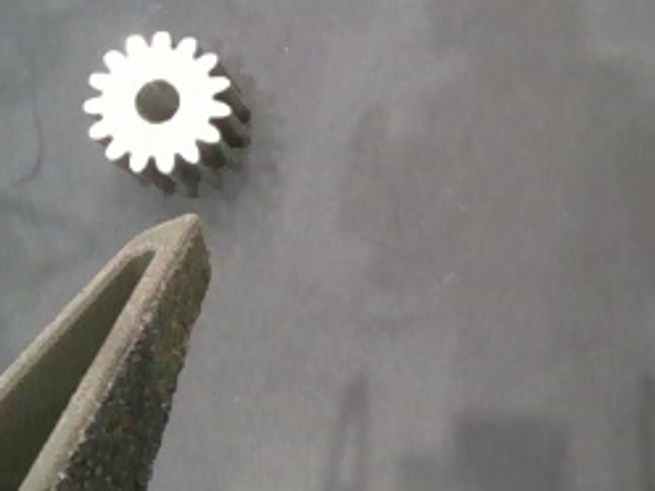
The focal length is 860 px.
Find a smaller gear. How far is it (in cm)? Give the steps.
Pixel: (167, 106)
Edges: (113, 51), (218, 170)
Span in pixels = √((218 - 113)² + (170 - 51)²) = 159 px
Actual span ≈ 5.3 cm
Depth = focal length × actual span / span in pixels = 860 × 5.3 / 159 = 28.7 cm
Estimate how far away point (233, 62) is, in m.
0.33
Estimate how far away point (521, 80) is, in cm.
32.4
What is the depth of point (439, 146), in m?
0.32
